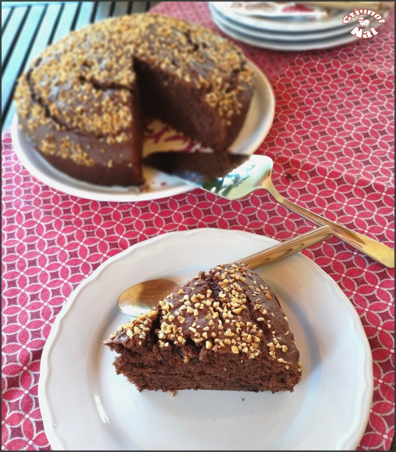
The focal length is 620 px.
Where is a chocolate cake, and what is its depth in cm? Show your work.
Location: (127, 90)
Edge pixels: (18, 117), (251, 68)
Apparent size = sqrt((251 - 18)^2 + (117 - 68)^2) = 238 px
Physical size: about 23.9 cm
Depth = focal length * physical size / apparent size = 620 * 23.9 / 238 = 62.3 cm
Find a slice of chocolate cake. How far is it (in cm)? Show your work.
Location: (211, 337)
Edge pixels: (105, 344), (289, 331)
Apparent size = sqrt((289 - 105)^2 + (344 - 331)^2) = 184 px
Physical size: about 13.1 cm
Depth = focal length * physical size / apparent size = 620 * 13.1 / 184 = 44.1 cm
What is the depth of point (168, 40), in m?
0.650
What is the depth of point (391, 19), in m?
0.659
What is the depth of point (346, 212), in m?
0.518
